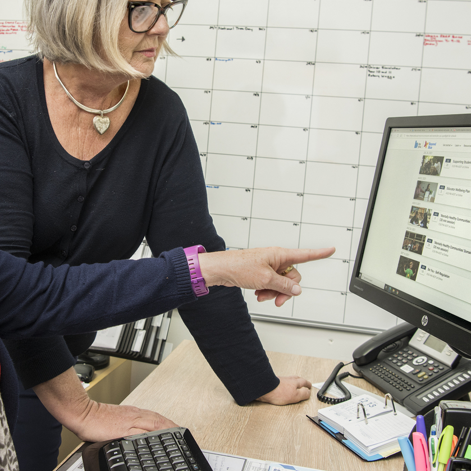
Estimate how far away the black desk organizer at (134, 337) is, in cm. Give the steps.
Edge pixels: (88, 349), (163, 349)
Real size across the line of sight ≈ 24.5 cm
Apparent size = 163 − 88 = 75 px
Focal length ≈ 570 px
Depth = focal length × real size / apparent size = 570 × 24.5 / 75 = 186.2 cm
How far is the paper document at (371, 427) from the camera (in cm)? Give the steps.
Edge pixels: (318, 411), (413, 424)
Real size across the line of sight ≈ 16.4 cm
Apparent size = √((413 − 318)² + (424 − 411)²) = 96 px
Depth = focal length × real size / apparent size = 570 × 16.4 / 96 = 97.4 cm
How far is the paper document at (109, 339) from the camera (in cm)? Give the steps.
Edge pixels: (90, 347), (124, 325)
Real size across the line of sight ≈ 13.2 cm
Apparent size = √((124 − 90)² + (347 − 325)²) = 40 px
Depth = focal length × real size / apparent size = 570 × 13.2 / 40 = 188.1 cm
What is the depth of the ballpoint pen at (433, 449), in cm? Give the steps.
Edge pixels: (435, 426), (430, 470)
Real size across the line of sight ≈ 5.9 cm
Apparent size = √((435 − 430)² + (470 − 426)²) = 44 px
Depth = focal length × real size / apparent size = 570 × 5.9 / 44 = 76.4 cm
